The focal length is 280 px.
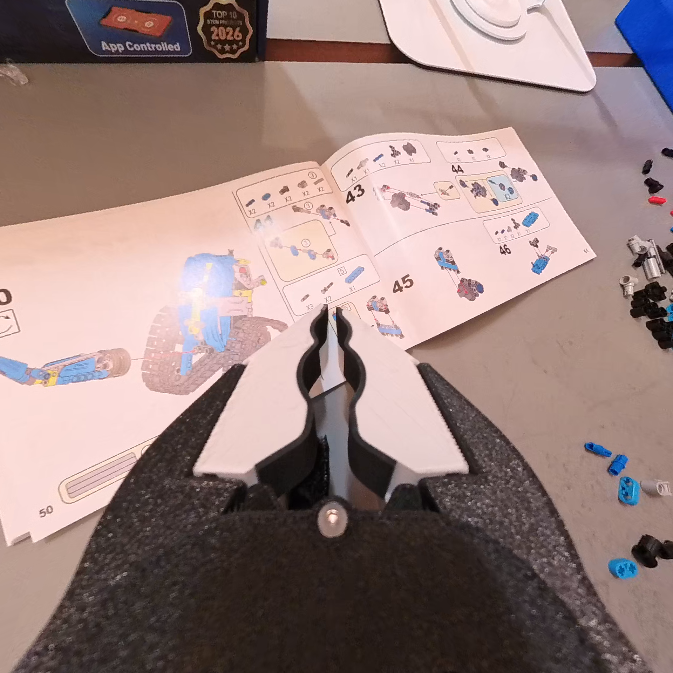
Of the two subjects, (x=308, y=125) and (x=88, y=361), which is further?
(x=308, y=125)

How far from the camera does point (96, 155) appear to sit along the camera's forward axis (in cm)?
14.8

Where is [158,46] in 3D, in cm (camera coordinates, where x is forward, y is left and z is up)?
(16.3, 10.3, 16.7)

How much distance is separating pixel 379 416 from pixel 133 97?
0.220 metres

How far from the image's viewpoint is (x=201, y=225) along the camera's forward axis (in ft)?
0.491

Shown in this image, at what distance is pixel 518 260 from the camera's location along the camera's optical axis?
0.637ft

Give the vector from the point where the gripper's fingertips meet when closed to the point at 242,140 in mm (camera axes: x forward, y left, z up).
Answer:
(19, 57, 105)

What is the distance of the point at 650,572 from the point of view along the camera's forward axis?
0.164m

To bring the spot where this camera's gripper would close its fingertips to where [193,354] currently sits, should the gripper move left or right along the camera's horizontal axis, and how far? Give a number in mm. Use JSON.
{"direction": "left", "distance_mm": 67}

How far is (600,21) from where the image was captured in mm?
323

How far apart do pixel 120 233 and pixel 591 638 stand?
196 mm

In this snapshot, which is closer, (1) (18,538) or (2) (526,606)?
(2) (526,606)

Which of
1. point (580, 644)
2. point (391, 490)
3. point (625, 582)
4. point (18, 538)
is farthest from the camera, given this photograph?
point (625, 582)

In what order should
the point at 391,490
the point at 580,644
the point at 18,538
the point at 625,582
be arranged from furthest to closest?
the point at 625,582
the point at 18,538
the point at 391,490
the point at 580,644

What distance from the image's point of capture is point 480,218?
0.192m

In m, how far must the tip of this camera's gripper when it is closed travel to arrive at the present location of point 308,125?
0.132

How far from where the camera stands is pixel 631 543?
0.166m

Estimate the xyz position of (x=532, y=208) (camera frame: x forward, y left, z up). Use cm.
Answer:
(21.6, -15.0, 9.8)

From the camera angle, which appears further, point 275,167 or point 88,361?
point 275,167

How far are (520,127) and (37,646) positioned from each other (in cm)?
36.0

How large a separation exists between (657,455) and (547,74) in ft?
1.093

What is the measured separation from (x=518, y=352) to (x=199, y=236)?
202mm

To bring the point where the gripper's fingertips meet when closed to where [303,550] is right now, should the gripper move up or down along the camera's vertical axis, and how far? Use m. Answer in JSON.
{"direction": "down", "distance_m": 0.050}

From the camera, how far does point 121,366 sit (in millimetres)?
124

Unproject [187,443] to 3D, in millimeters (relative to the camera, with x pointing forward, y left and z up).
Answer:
(69, 36, -26)

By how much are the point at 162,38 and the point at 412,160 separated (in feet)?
0.522

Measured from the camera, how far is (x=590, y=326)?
0.203 metres
